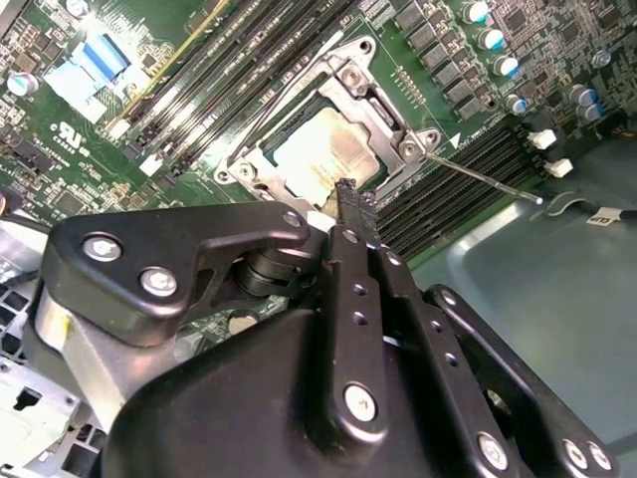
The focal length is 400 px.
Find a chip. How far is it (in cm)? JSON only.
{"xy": [421, 39], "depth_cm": 17.1}
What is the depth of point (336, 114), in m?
0.186
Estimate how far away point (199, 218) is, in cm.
9.3
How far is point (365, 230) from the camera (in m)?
0.133
